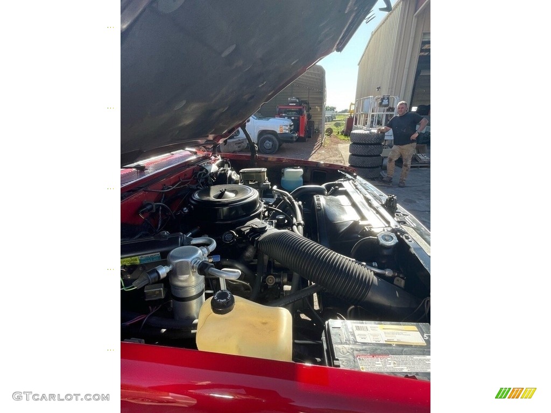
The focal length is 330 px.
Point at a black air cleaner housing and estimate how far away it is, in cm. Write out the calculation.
Pixel: (225, 207)
Edge pixels: (191, 212), (261, 202)
Apparent size = √((261 - 191)² + (212 - 202)²) = 71 px
True size ≈ 40.3 cm
Depth = focal length · true size / apparent size = 330 · 40.3 / 71 = 187.3 cm
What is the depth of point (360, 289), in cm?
137.1
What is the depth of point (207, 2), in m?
1.02
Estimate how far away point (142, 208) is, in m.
1.78
